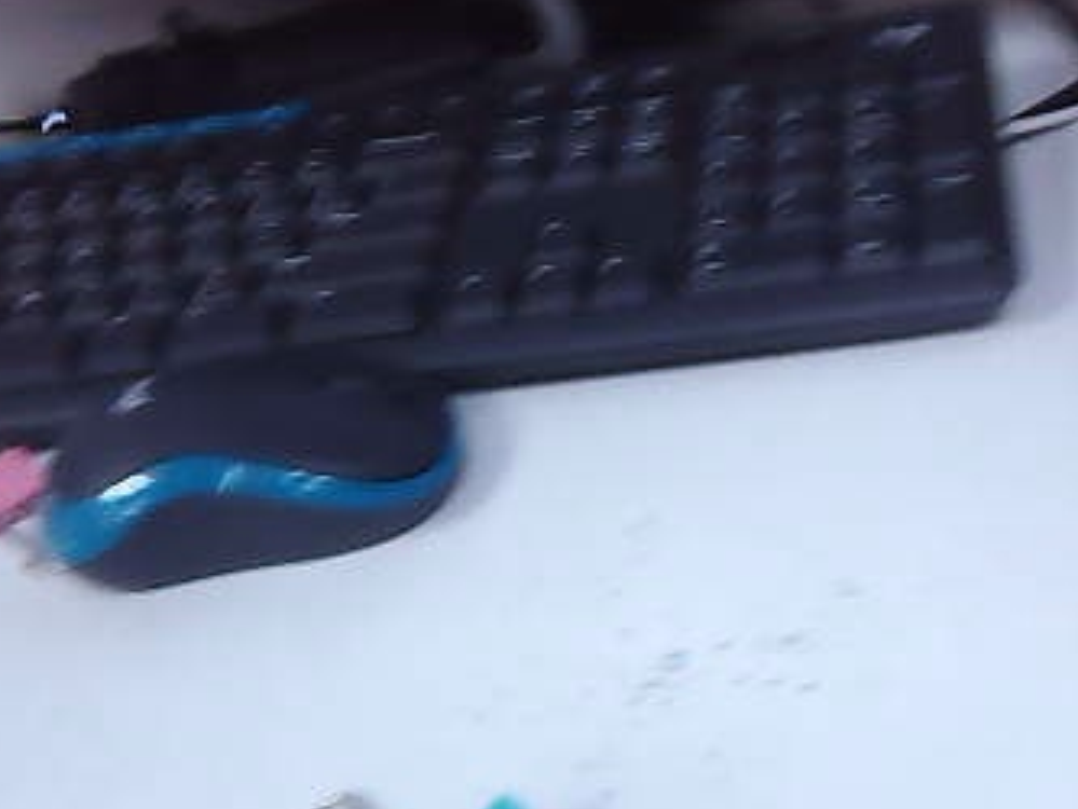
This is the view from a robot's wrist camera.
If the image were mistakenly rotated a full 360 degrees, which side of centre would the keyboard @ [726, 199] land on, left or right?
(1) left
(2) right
(2) right
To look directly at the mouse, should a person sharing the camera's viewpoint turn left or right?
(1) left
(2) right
(1) left
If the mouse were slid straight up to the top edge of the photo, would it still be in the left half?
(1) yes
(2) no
(1) yes
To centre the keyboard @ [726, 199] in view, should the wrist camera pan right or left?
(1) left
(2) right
(2) right
